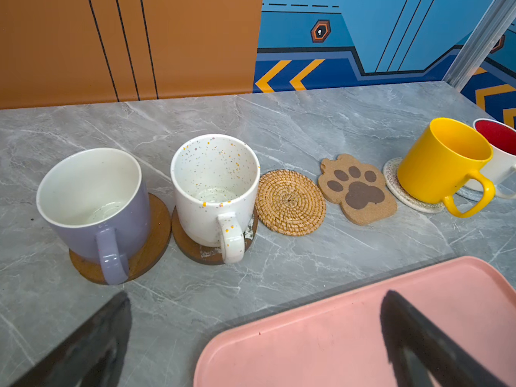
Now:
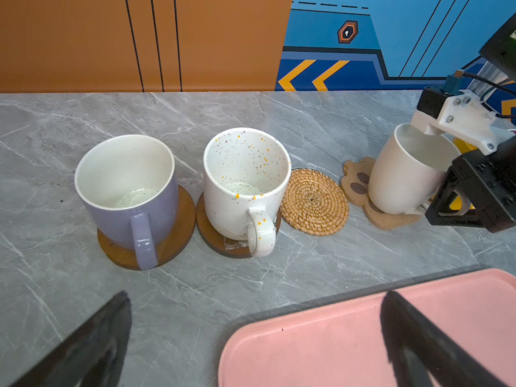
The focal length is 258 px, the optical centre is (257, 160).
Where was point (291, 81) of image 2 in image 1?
[269, 82]
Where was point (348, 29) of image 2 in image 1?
[320, 28]
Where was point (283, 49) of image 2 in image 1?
[258, 51]
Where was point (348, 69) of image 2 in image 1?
[324, 67]
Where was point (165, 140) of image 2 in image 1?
[139, 150]
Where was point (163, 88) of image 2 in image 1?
[138, 96]
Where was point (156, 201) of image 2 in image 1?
[124, 215]
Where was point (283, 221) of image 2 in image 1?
[261, 224]
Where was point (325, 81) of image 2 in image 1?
[302, 80]
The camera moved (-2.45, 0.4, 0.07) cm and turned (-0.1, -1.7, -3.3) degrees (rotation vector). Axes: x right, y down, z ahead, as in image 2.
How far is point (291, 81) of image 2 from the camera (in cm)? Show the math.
Same point in image 1: (269, 82)
Lens distortion: small, but non-square pixels can throw off triangulation
Depth by eye ≈ 57.8 cm
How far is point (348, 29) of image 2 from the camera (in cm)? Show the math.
Same point in image 1: (320, 28)
Lens distortion: small, but non-square pixels can throw off triangulation
Depth by eye ≈ 52.6 cm
